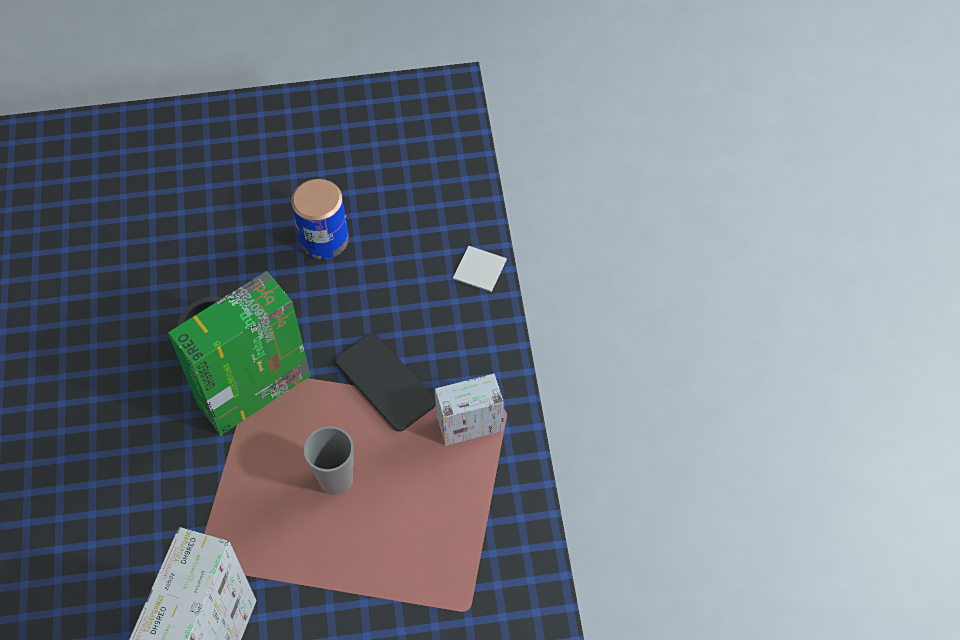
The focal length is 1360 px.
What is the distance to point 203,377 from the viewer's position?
1.766m

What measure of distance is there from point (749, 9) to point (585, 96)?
1.527 ft

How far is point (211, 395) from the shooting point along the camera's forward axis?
5.940 ft

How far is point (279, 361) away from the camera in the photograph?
73.36 inches

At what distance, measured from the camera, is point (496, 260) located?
204.5cm

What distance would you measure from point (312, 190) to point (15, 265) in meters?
0.475

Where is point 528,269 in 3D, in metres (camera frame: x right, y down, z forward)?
(0.099, -0.103, 2.781)

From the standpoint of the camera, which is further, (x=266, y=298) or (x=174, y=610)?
(x=266, y=298)

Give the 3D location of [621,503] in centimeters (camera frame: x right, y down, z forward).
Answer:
(26.2, 33.9, 251.4)

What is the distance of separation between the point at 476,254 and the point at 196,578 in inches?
27.51

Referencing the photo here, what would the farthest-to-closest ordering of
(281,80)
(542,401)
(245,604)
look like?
(281,80) > (542,401) > (245,604)

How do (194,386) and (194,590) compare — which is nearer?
(194,590)

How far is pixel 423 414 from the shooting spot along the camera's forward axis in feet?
6.270

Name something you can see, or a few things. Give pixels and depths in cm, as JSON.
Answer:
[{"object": "can", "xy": [320, 218], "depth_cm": 196.2}]

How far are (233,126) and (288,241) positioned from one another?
0.247m

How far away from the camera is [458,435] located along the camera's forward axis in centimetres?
187.5

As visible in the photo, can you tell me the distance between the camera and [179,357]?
1.795m

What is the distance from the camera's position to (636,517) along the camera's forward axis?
250.0cm
